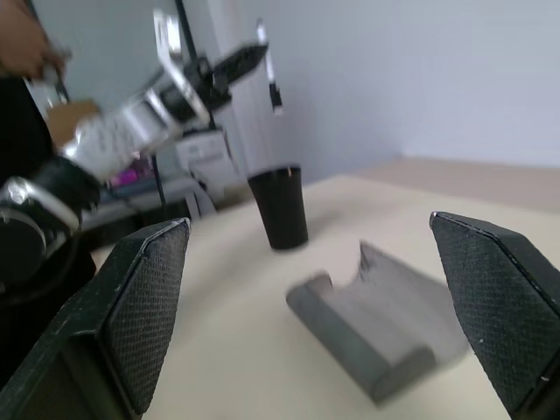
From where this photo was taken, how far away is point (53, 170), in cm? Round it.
Around 33 centimeters.
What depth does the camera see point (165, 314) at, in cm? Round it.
Around 8 centimeters.
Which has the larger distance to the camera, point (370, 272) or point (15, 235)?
Point (370, 272).
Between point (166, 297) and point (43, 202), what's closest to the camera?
Point (166, 297).
